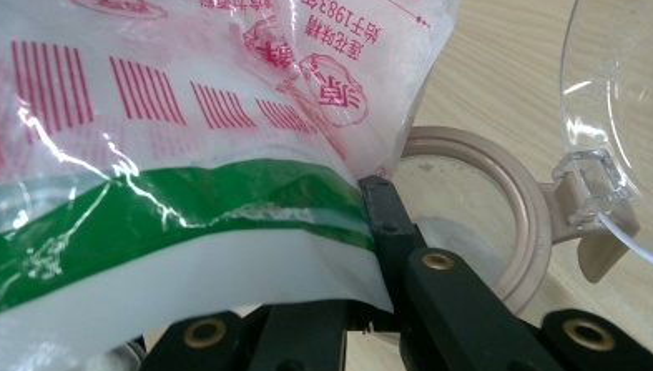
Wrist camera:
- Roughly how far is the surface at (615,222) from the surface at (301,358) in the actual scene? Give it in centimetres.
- Approximately 9.9 cm.
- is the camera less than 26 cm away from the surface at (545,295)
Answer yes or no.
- Yes
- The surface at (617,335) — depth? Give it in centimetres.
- I'd estimate 5.7 cm.
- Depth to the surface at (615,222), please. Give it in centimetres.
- Maybe 10.1 cm.
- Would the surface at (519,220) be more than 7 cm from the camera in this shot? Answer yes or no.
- Yes
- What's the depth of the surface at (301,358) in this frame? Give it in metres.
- 0.052 m or so.
